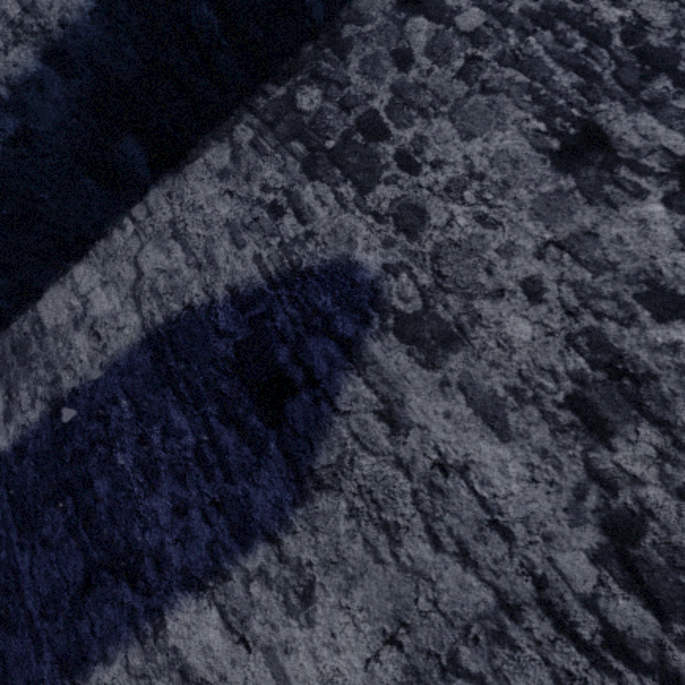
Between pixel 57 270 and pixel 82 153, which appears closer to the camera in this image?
pixel 82 153

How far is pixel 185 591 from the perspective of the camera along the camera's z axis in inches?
83.8

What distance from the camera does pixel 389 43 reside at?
268 cm

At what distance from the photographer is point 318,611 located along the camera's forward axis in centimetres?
195

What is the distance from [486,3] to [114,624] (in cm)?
339

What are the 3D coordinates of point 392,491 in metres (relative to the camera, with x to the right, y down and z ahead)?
(0.19, 0.60, 2.01)

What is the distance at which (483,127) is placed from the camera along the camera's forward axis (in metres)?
2.38

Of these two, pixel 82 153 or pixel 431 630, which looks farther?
pixel 82 153

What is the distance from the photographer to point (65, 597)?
229cm

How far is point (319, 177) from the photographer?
2568 millimetres

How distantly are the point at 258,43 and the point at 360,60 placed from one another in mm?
544

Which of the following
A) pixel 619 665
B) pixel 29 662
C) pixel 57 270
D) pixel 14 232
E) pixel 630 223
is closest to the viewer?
pixel 619 665

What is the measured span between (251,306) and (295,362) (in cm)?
39

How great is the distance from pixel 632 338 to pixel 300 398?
1.27 m

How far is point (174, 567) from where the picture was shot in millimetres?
2176

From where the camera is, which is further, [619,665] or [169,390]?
[169,390]

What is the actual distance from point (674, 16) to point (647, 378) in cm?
148

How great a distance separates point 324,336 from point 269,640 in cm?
129

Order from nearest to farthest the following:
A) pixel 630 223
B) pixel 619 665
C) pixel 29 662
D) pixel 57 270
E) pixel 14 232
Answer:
pixel 619 665
pixel 630 223
pixel 29 662
pixel 14 232
pixel 57 270

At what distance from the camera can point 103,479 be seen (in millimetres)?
2431

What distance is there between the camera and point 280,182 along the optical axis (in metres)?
2.64

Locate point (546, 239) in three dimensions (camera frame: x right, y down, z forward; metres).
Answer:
(0.79, -0.40, 2.14)

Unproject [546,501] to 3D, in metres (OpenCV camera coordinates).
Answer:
(0.71, 0.56, 1.86)
